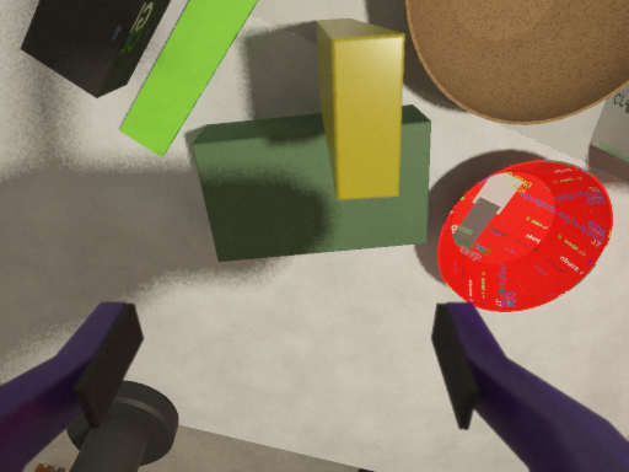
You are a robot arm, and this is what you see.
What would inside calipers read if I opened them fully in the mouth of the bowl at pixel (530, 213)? 104 mm
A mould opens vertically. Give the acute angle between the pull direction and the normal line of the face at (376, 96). 0 deg
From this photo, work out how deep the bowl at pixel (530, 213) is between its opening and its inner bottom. 32 mm
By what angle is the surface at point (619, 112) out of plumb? 0 deg
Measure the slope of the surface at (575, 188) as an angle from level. 61 deg
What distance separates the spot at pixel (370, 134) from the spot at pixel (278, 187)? 122 mm
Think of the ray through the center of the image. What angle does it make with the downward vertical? 28 deg
